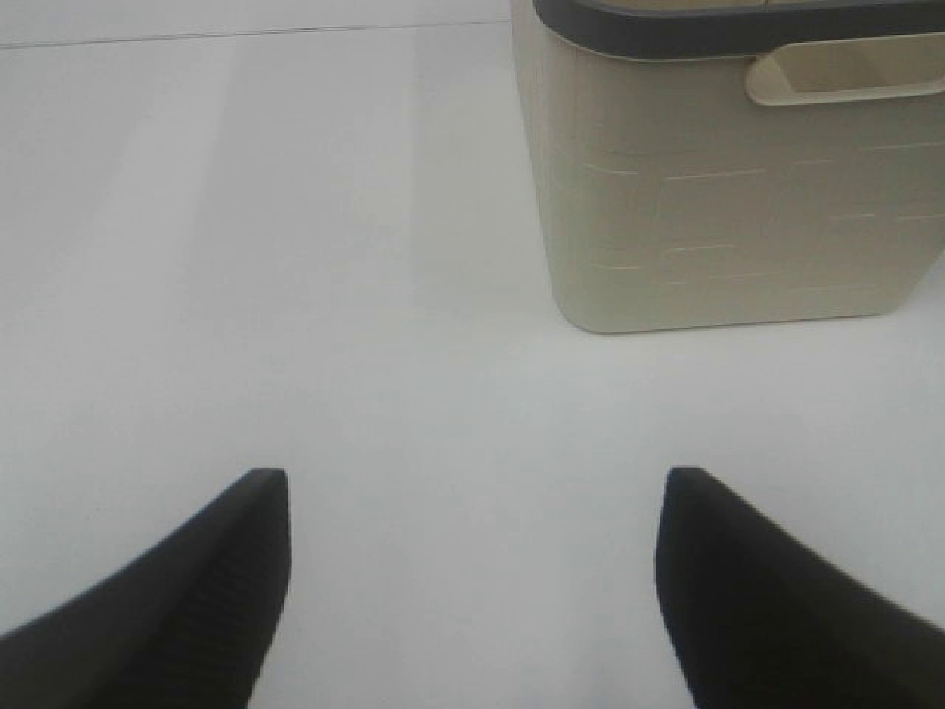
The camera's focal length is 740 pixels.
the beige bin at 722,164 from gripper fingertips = 27.1 centimetres
